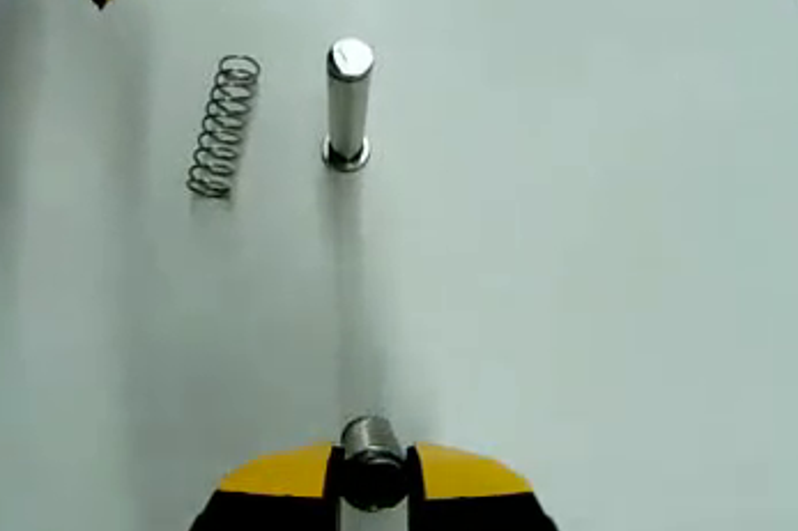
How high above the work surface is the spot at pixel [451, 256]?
0.0 inches.
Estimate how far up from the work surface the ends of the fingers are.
0.7 inches.
